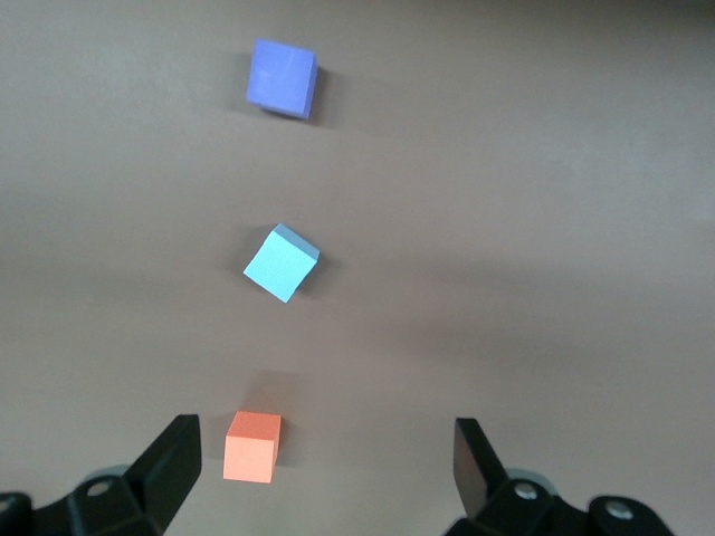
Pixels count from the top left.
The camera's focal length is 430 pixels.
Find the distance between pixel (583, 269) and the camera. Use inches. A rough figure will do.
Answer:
It's roughly 22 in from the lens.
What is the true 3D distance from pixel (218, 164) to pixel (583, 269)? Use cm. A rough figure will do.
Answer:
Close to 48 cm.
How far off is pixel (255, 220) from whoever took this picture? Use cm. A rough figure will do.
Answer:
53 cm, roughly.
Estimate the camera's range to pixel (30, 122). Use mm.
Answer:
About 493 mm from the camera.
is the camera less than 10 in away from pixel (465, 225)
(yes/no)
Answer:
no
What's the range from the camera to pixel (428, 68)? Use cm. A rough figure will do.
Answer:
Approximately 50 cm.
